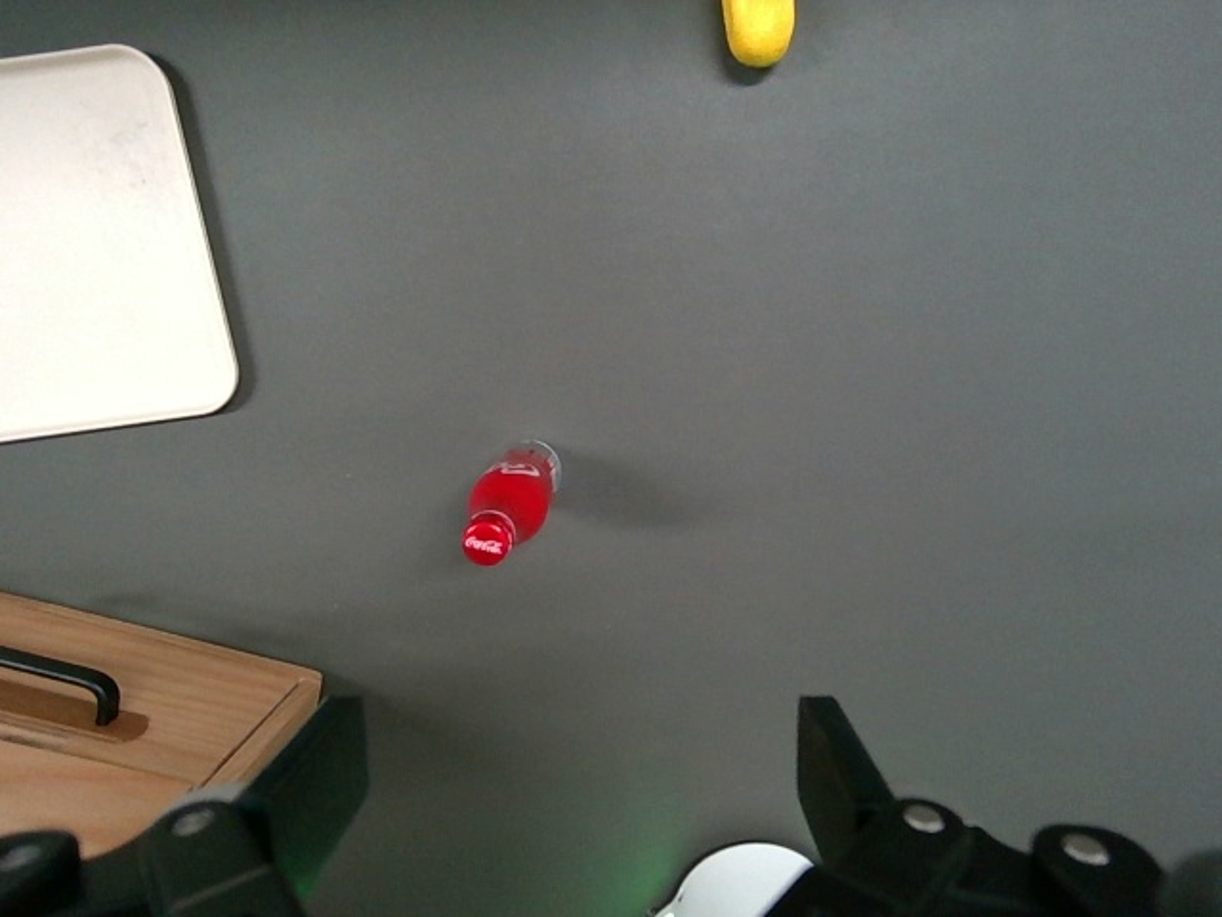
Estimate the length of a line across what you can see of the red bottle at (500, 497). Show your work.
True size ≈ 5.4 cm
Endpoints: (477, 482), (541, 524)
Apparent size = √((541 − 477)² + (524 − 482)²) = 77 px
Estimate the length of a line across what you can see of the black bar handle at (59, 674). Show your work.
True size ≈ 8.1 cm
Endpoints: (16, 649), (118, 709)
Apparent size = √((118 − 16)² + (709 − 649)²) = 118 px
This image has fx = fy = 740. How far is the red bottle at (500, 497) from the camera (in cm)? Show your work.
Depth = focal length × true size / apparent size = 740 × 5.4 / 77 = 51.9 cm
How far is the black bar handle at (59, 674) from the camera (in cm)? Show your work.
Depth = focal length × true size / apparent size = 740 × 8.1 / 118 = 50.8 cm
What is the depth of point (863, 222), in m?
0.577
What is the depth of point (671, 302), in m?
0.586
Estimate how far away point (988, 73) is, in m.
0.557
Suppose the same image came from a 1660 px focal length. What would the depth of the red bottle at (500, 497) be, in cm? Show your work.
Depth = focal length × true size / apparent size = 1660 × 5.4 / 77 = 116.4 cm
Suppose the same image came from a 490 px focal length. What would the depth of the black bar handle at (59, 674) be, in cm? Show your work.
Depth = focal length × true size / apparent size = 490 × 8.1 / 118 = 33.6 cm
